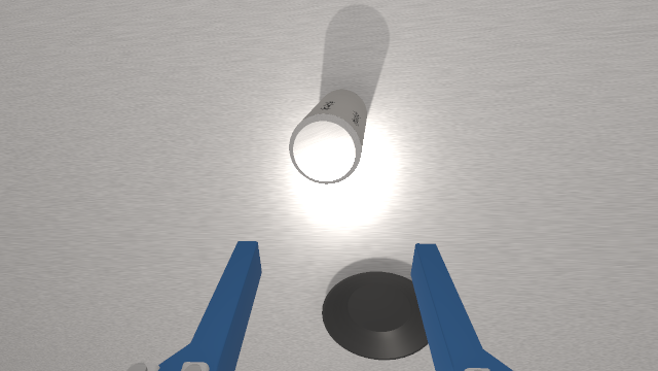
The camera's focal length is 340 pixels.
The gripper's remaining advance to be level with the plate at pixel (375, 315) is 20.1 cm.
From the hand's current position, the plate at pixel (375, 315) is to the right.
